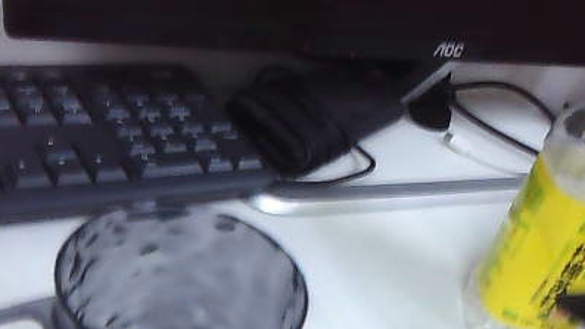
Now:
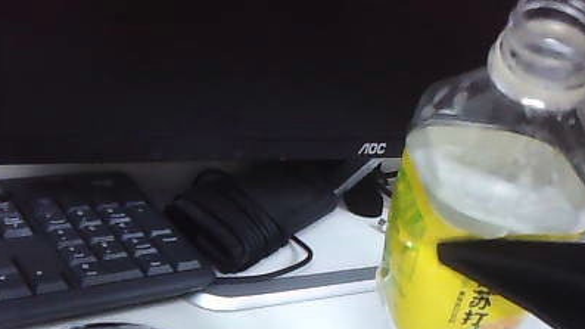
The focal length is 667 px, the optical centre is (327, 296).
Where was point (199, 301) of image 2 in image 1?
[258, 204]
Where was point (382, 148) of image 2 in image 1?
[459, 50]
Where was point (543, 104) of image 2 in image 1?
moved
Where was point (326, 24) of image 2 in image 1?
out of view
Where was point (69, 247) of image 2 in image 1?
[129, 137]
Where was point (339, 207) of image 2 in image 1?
[405, 117]
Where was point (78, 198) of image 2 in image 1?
[138, 88]
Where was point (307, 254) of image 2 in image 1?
[369, 164]
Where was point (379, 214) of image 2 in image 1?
[445, 128]
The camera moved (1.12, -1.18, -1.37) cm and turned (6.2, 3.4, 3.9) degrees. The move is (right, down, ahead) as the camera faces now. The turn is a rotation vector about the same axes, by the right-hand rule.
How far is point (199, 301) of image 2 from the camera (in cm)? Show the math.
Match in image 1: (258, 204)
Lens distortion: small
With the camera's turn undone = (258, 204) rotated by (-6.2, -3.4, -3.9) degrees = (215, 282)
Parallax in y = 282 - 301 = -19 px
Pixels from centre = 282 - 296 = -14 px
Depth = (focal length * move down - pixels from centre * move ahead) / parallax = (667 * (-1.18) - (-14) * (-1.37)) / (-19) = (-787.06 - 19.18) / (-19) = -806.24 / (-19) = 42.4 cm
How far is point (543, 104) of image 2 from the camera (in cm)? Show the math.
Match in image 1: it moved, so can't triangulate
Depth ~ 20.8 cm
